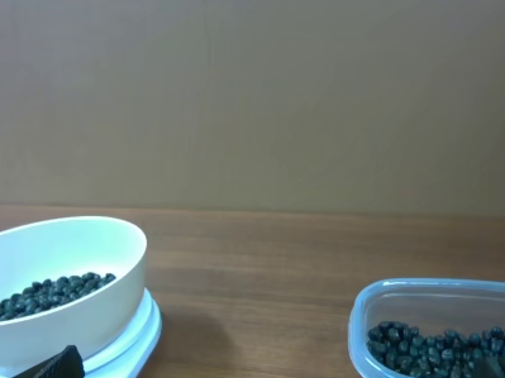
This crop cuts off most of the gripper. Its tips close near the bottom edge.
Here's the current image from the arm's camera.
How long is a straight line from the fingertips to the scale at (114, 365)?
11.1 in

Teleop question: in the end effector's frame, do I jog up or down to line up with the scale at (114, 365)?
down

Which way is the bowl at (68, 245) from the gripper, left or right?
left

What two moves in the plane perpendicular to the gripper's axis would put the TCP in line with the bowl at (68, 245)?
left 8.3 in / down 4.4 in

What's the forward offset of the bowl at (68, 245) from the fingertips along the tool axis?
11.0 in

